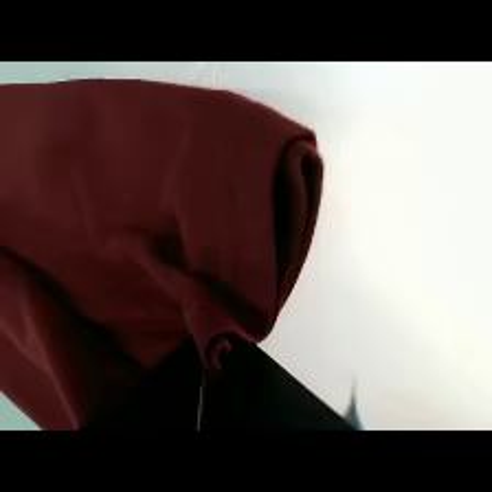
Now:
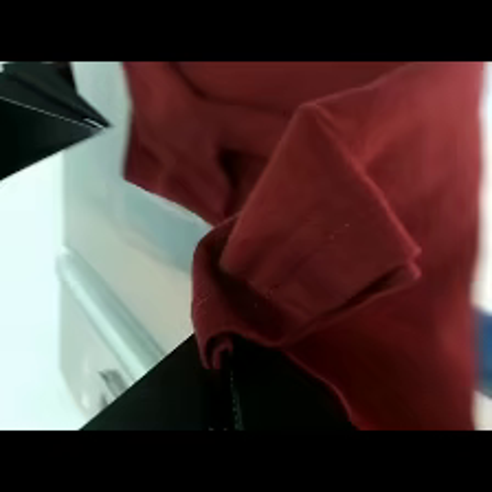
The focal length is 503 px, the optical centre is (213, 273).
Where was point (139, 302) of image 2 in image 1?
out of view
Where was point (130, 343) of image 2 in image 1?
out of view
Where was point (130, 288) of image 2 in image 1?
out of view
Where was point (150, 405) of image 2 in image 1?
on the gripper
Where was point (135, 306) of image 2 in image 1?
out of view
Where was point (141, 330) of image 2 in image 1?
out of view
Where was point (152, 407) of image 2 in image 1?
on the gripper
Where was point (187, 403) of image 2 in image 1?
on the gripper
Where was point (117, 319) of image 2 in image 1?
out of view
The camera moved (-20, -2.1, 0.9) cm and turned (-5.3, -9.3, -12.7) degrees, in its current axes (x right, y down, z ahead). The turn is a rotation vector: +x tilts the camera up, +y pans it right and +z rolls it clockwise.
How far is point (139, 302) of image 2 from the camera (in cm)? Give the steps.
Match in image 1: out of view, so can't triangulate
Depth ≈ 77.2 cm
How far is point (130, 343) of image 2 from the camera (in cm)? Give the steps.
Match in image 1: out of view, so can't triangulate
Depth ≈ 78.8 cm
